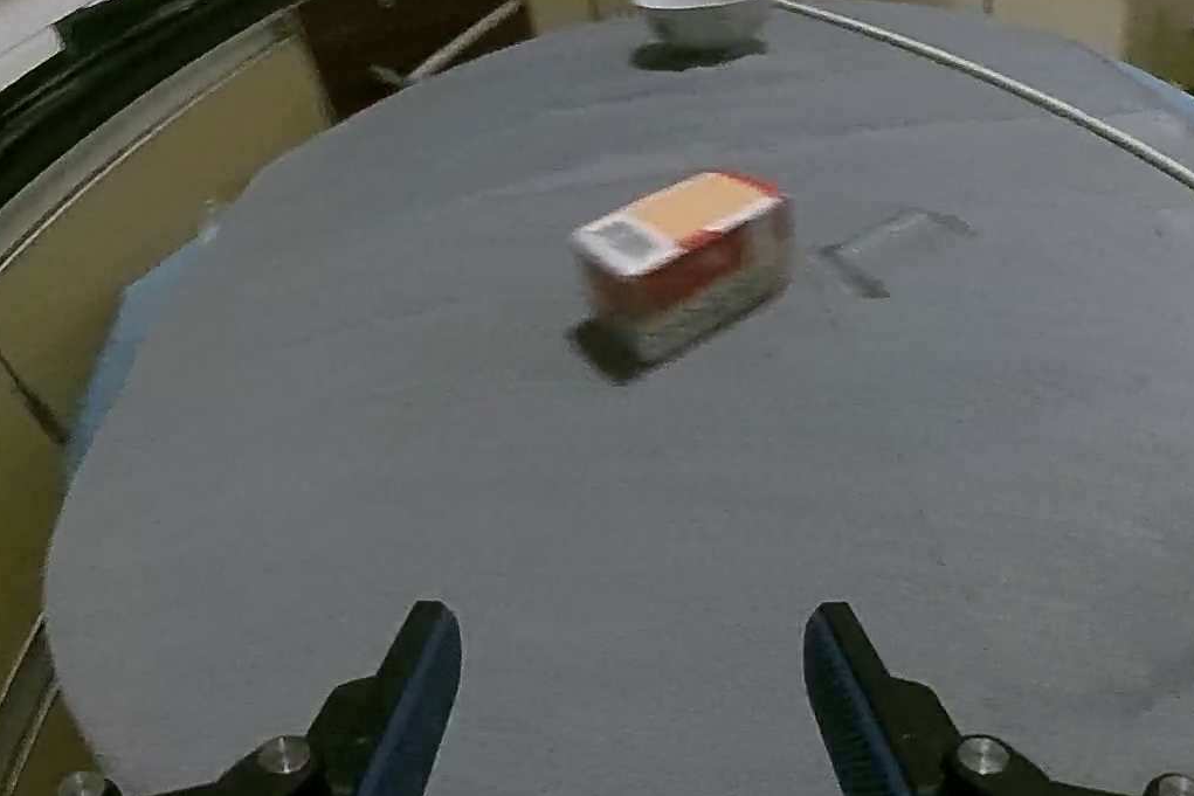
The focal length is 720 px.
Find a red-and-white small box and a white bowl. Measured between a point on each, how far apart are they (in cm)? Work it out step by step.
Red-and-white small box: pixel (683, 261), depth ≈ 27.6 cm
White bowl: pixel (722, 13), depth ≈ 50.1 cm
Difference across the image ≈ 27.3 cm
Depth difference = 50.1 - 27.6 = 22.5 cm
Straight-line distance = √(difference across the image² + depth difference²) = √(27.3² + 22.5²) = 35.4 cm
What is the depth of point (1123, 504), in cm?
20.9
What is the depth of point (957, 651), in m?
0.19
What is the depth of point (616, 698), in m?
0.20
